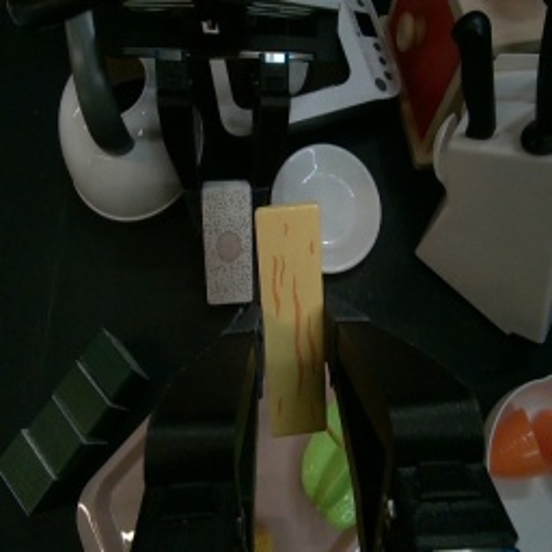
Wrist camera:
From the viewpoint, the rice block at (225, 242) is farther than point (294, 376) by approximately 15.9 centimeters.
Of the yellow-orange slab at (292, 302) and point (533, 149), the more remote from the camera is point (533, 149).
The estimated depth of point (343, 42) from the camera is 37.2 centimeters.
